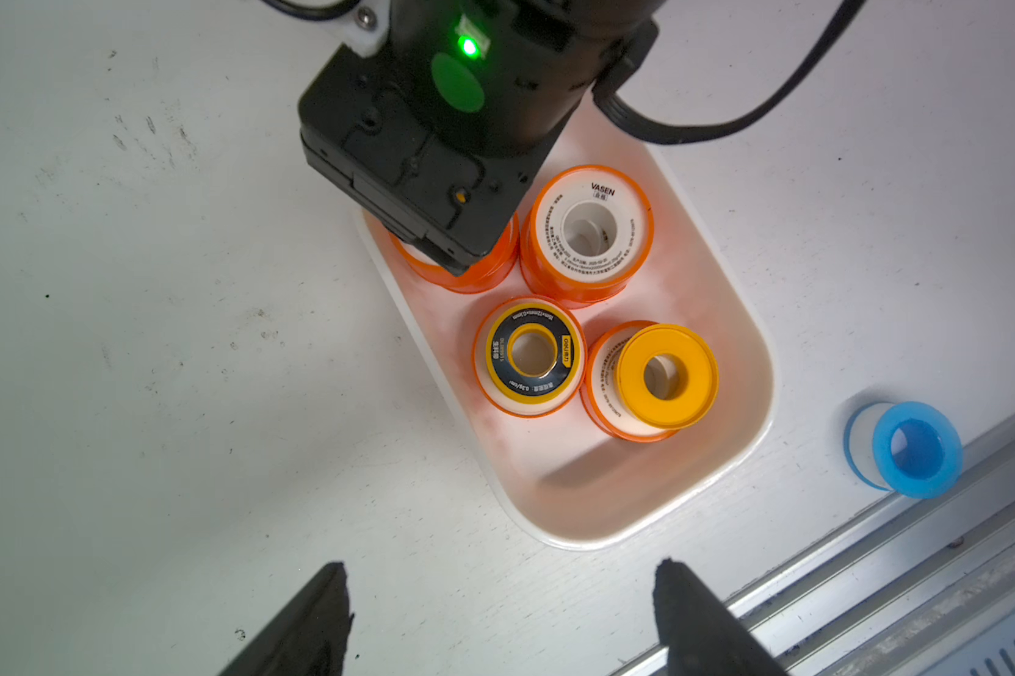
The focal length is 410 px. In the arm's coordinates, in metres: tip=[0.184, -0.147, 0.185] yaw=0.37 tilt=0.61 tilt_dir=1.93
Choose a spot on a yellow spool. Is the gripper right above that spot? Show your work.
Yellow spool: pixel (666, 370)
Spot straight below the gripper: (515, 476)
Gap right in the image ≈ 0.091 m
Gap up in the image ≈ 0.060 m
Image right, in the arm's axes = (cos(yaw), sin(yaw)) = (cos(0.37), sin(0.37)) = (0.932, 0.362)
Image up, in the arm's axes = (-sin(yaw), cos(yaw)) = (-0.362, 0.932)
Move = gap right × image right + gap up × image up = 0.091 × (0.932, 0.362) + 0.060 × (-0.362, 0.932) = (0.063, 0.089) m
Target = tip + move = (0.184, -0.147) + (0.063, 0.089) = (0.247, -0.058) m
Distance to move = √(0.063² + 0.089²) = 0.109 m
Lined up (within 0.02 m)? 0.109 ≥ 0.02, so no
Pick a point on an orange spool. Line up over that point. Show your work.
Orange spool: pixel (589, 222)
Spot straight below the gripper: (515, 476)
Gap right in the image ≈ 0.045 m
Gap up in the image ≈ 0.143 m
Image right, in the arm's axes = (cos(yaw), sin(yaw)) = (cos(0.37), sin(0.37)) = (0.932, 0.362)
Image up, in the arm's axes = (-sin(yaw), cos(yaw)) = (-0.362, 0.932)
Move = gap right × image right + gap up × image up = 0.045 × (0.932, 0.362) + 0.143 × (-0.362, 0.932) = (-0.010, 0.150) m
Target = tip + move = (0.184, -0.147) + (-0.010, 0.150) = (0.174, 0.003) m
Distance to move = √((-0.010)² + 0.150²) = 0.150 m
Lined up before moving (within 0.02 m)? 0.150 ≥ 0.02, so no
